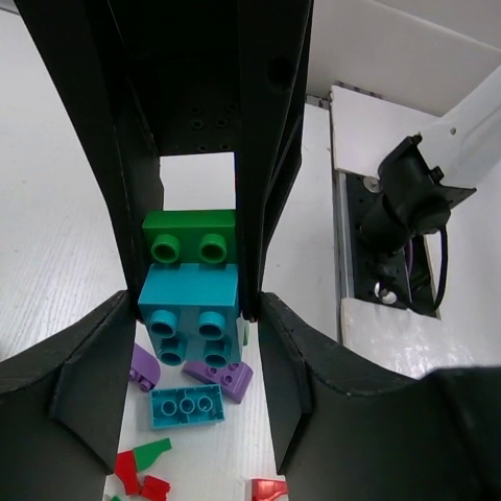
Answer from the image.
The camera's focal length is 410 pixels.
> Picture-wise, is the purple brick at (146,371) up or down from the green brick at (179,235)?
Down.
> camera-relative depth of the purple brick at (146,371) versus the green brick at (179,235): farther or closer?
Farther.
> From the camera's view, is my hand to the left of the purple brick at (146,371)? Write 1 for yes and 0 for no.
0
